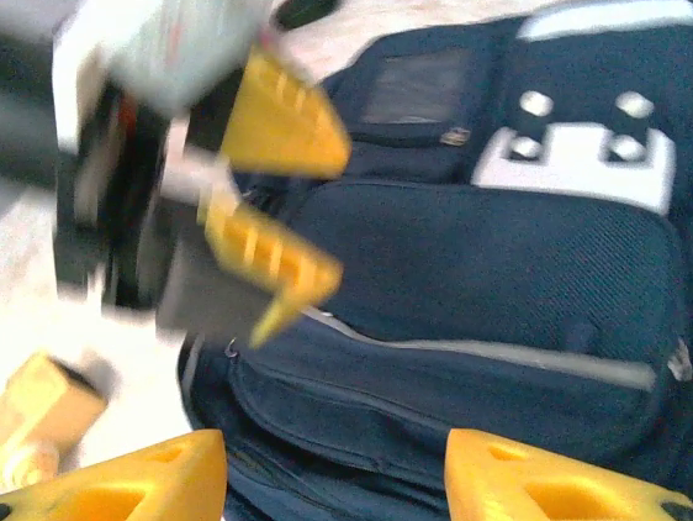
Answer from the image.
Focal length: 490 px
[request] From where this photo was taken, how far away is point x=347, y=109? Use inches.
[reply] 16.9 in.
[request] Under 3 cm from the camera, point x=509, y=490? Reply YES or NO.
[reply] NO.
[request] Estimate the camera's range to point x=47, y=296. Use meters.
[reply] 0.487 m.
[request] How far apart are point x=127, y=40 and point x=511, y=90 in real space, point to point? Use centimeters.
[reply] 31.5 cm.
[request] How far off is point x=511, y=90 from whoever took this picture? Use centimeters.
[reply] 37.3 cm.
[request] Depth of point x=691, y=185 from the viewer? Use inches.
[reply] 10.8 in.
